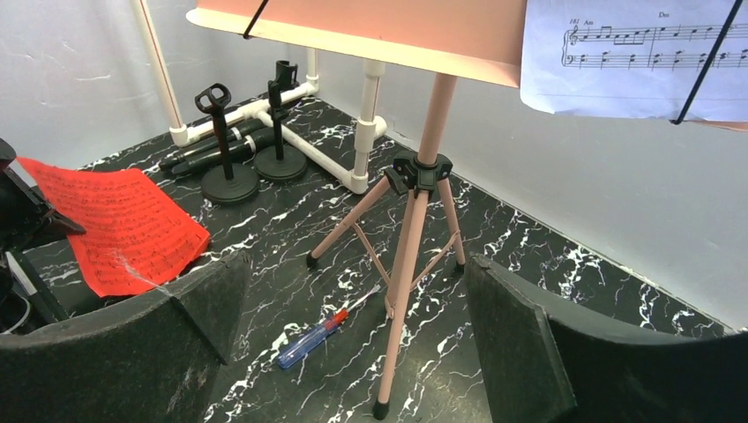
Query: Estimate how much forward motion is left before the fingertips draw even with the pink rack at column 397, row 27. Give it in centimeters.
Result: roughly 18.6 centimeters
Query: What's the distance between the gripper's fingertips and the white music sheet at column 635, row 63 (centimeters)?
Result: roughly 20.8 centimeters
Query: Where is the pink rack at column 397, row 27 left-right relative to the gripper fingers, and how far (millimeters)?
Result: 26 millimeters right
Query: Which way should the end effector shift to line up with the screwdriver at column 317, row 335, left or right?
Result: left
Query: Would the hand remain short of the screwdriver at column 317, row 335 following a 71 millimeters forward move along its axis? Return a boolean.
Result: true
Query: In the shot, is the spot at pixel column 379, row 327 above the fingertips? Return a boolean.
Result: false
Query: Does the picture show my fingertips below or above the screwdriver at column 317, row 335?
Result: above
